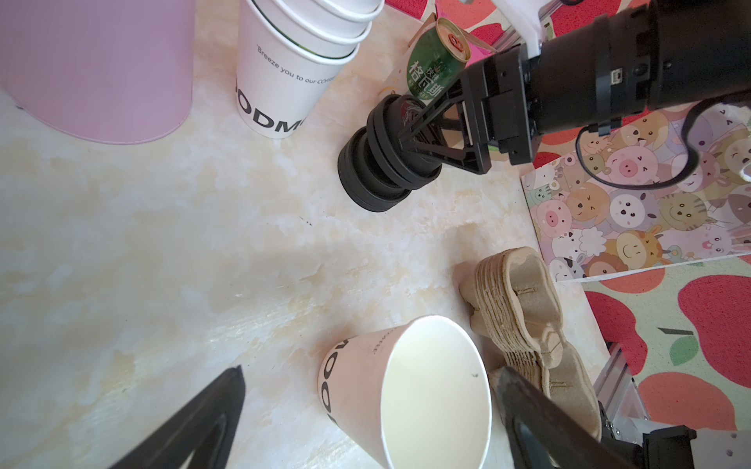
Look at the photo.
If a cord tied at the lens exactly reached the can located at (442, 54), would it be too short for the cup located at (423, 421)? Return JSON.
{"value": "no"}

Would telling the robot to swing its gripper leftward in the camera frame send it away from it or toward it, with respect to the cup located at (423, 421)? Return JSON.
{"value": "away from it"}

